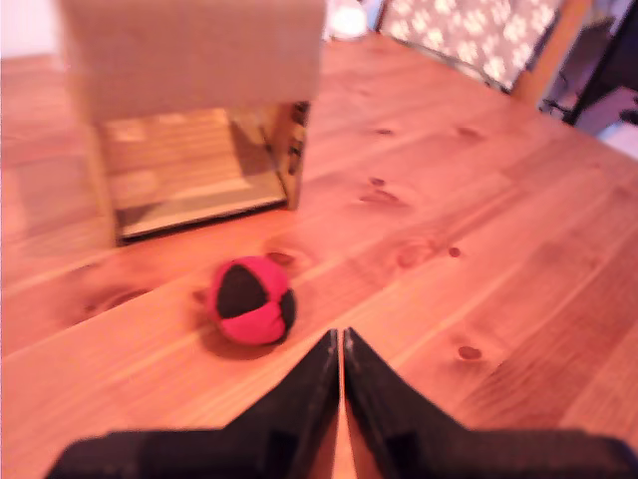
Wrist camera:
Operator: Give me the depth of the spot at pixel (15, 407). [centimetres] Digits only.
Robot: 23.1
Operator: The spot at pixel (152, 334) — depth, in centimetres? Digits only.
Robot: 27.4
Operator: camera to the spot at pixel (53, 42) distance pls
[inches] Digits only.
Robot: 21.9
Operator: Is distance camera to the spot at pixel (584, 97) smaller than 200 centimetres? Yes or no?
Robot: Yes.
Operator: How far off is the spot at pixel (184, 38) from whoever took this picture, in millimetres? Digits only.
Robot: 241
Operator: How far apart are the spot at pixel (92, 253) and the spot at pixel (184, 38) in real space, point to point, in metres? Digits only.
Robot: 0.163
